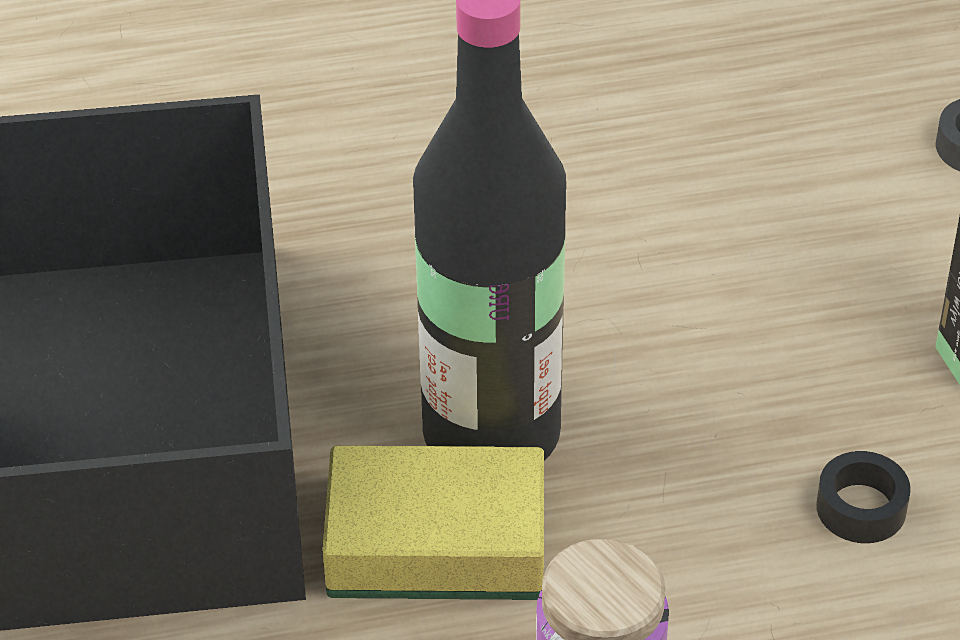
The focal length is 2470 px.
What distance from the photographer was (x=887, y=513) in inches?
50.79

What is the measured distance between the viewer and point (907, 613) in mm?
1269

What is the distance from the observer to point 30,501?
119.6cm

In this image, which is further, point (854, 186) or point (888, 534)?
point (854, 186)

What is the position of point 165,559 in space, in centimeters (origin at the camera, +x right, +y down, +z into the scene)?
(-15.8, 12.0, 124.1)

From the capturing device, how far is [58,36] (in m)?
1.591

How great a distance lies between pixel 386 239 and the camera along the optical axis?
1460 mm

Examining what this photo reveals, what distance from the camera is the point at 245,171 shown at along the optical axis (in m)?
1.402

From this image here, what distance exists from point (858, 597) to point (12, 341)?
1.624 ft

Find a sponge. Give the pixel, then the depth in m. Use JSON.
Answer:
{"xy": [434, 522], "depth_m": 1.263}

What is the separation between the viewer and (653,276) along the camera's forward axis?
1.437 metres

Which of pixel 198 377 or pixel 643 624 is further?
pixel 198 377

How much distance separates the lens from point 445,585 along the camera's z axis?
126.8 centimetres

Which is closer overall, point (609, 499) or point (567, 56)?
point (609, 499)

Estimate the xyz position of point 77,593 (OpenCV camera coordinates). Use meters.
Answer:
(-0.204, 0.139, 1.252)

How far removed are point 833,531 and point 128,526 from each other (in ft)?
1.213

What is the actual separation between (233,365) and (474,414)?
0.166 meters

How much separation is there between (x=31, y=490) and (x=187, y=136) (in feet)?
0.879
